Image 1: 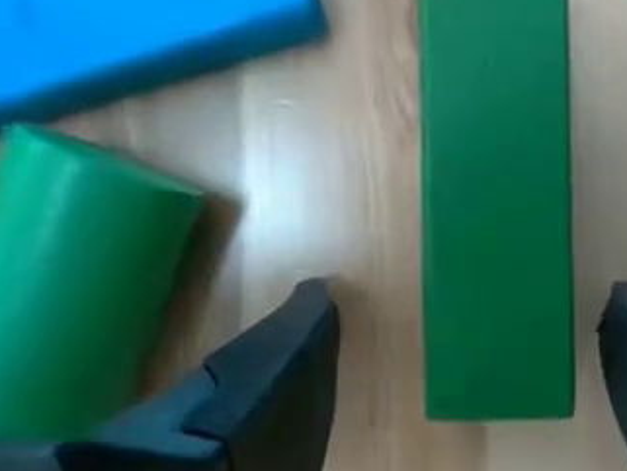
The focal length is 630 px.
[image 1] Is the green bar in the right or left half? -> left
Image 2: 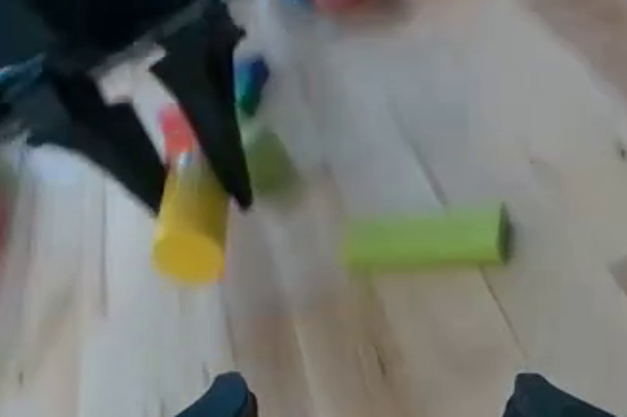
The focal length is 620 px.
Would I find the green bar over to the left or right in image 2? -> right
